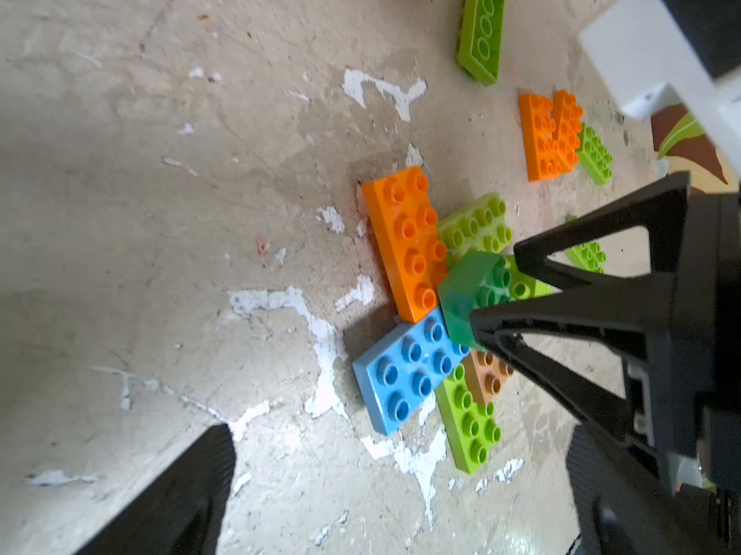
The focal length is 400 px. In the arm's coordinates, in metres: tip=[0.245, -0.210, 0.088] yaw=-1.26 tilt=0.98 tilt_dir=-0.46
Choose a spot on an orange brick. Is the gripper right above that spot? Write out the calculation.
Orange brick: pixel (414, 253)
Where the gripper would land: (259, 393)
Gap right in the picture: about 0.060 m
Gap up in the picture: about 0.051 m
Picture right, in the arm's axes = (cos(yaw), sin(yaw)) = (cos(-1.26), sin(-1.26)) = (0.306, -0.952)
Picture up, in the arm's axes = (-sin(yaw), cos(yaw)) = (0.952, 0.306)
Move = gap right * picture right + gap up * picture up = 0.060 * (0.306, -0.952) + 0.051 * (0.952, 0.306) = (0.067, -0.042) m
New position = tip + move = (0.245, -0.210) + (0.067, -0.042) = (0.312, -0.252) m
Distance to move = sqrt(0.067^2 + (-0.042)^2) = 0.079 m
Lined up (within 0.02 m)? 0.079 >= 0.02, so no
